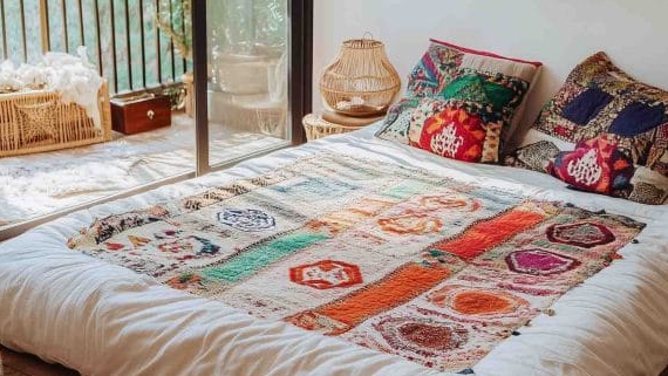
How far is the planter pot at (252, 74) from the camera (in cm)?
509.8
